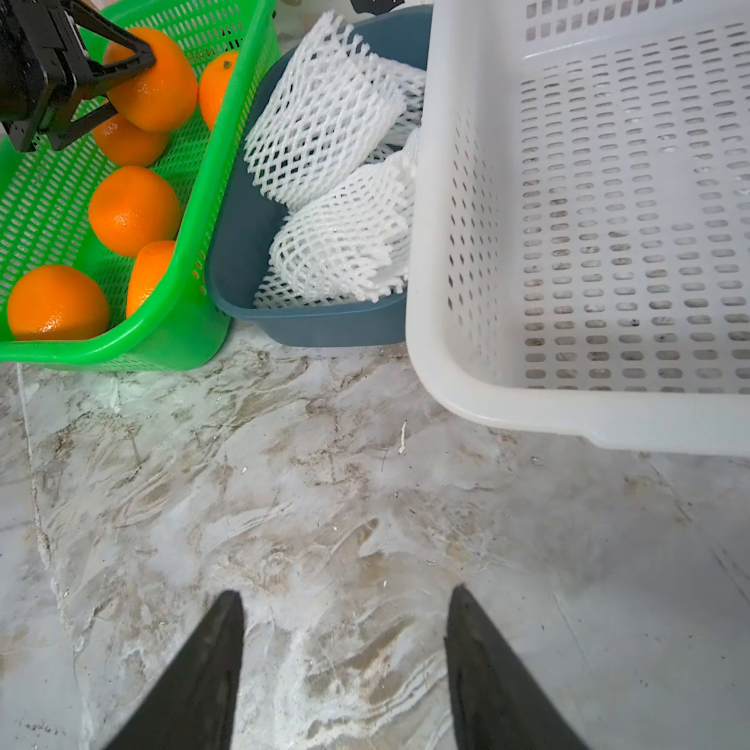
- shift to point the jaws at the white basket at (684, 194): 20.1 cm to the right, 6.5 cm up
- the round orange at (55, 303) horizontal offset from tool tip: 23.3 cm to the left
- hand-frame displacement to the blue bin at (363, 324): 0.9 cm to the right, 0.1 cm up, 17.3 cm forward
- fingertip approach offset of the round orange at (55, 303): 25.9 cm
